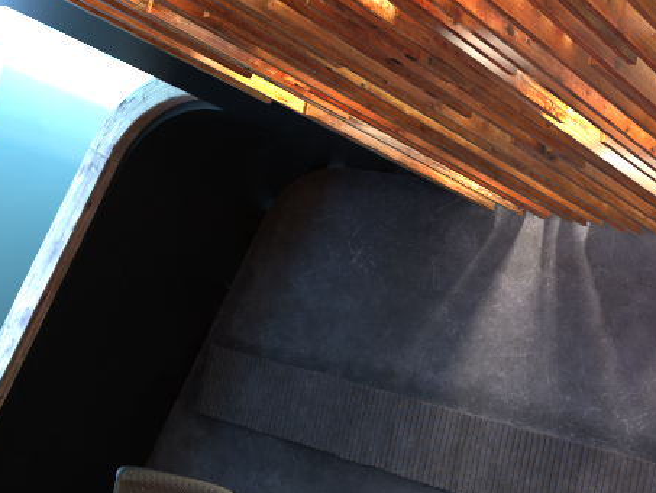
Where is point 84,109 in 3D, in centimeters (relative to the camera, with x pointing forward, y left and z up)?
(880, 170, 95)

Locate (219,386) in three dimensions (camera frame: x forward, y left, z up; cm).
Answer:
(865, 73, -91)

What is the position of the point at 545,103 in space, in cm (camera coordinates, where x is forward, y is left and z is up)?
(470, -79, 52)

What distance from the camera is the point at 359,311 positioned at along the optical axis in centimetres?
825

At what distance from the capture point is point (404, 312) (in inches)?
318

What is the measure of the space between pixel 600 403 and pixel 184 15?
3867mm

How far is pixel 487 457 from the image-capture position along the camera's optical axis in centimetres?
764

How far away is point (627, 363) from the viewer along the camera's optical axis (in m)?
7.35

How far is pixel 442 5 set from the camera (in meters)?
3.69

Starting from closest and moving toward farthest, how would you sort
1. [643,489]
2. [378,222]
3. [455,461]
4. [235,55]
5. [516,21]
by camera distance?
1. [516,21]
2. [235,55]
3. [643,489]
4. [455,461]
5. [378,222]

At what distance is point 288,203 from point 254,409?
1353 millimetres

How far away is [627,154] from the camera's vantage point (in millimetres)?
5284

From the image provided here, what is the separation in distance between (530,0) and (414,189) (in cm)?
481

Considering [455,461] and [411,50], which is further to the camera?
[455,461]

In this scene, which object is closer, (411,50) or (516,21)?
(516,21)

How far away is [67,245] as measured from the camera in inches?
292

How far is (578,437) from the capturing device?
7417 mm

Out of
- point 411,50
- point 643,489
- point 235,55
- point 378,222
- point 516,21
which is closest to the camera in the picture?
point 516,21

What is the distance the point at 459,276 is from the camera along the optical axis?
313 inches

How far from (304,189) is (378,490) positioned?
1.97m

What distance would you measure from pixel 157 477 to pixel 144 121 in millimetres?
2436

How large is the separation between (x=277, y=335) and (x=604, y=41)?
5.10 metres

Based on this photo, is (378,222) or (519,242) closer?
(519,242)
